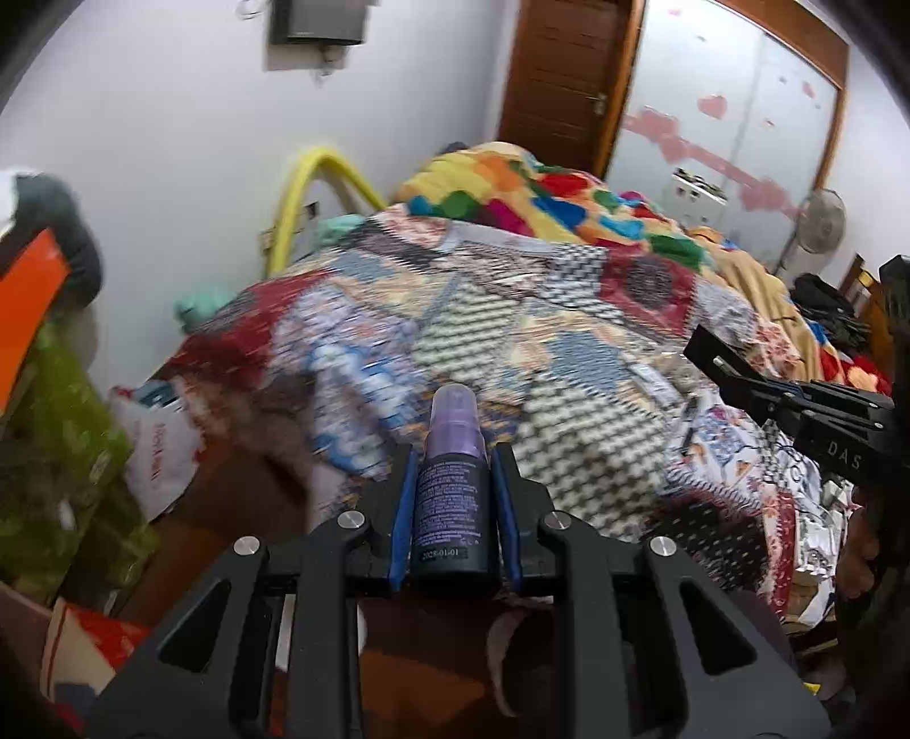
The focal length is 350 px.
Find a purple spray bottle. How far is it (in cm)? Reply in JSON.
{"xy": [453, 547], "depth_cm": 8.3}
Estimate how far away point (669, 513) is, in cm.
34.1
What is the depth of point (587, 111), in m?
2.058
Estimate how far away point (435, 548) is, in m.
0.084
